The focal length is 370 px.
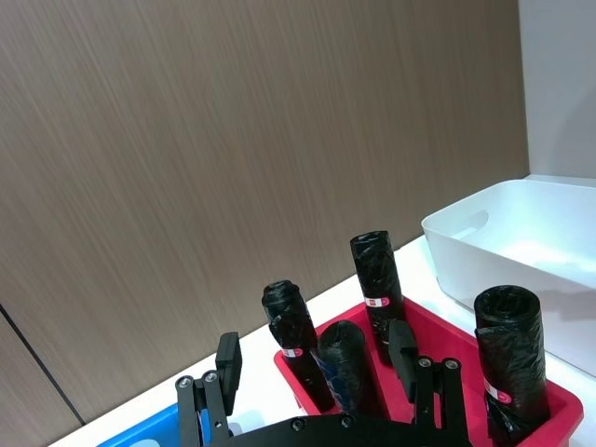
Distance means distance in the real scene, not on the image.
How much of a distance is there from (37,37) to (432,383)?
0.518 metres

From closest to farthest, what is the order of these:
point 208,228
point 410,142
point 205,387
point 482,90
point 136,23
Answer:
point 205,387, point 136,23, point 208,228, point 410,142, point 482,90

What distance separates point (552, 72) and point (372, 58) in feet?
1.340

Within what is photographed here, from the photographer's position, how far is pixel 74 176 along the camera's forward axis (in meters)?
0.453

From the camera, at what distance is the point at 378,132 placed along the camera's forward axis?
65.1 cm

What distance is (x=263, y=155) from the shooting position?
561 millimetres

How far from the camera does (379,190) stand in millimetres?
673

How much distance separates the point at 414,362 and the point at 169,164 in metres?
0.435

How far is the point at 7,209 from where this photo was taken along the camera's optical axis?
16.84 inches

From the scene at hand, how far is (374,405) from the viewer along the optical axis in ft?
0.914

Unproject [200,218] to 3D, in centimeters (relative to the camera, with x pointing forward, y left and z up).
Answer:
(53.4, 14.4, 0.0)

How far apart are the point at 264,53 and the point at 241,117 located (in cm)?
10.0

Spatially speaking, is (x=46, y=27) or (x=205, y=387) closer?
(x=205, y=387)

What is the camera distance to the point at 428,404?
0.143 m

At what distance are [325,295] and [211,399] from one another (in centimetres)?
51.0

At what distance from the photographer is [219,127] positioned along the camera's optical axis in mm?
523

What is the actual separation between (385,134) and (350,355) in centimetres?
48.1

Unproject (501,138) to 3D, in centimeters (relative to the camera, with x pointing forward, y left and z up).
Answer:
(79.8, -44.2, 17.6)

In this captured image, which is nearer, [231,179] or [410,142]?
[231,179]

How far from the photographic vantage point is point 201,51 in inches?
19.47

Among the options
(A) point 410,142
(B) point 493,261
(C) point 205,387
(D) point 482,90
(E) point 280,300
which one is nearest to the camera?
(C) point 205,387

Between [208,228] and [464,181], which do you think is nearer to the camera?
[208,228]

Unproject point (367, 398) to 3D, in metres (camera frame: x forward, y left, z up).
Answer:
(0.273, -0.051, -0.134)
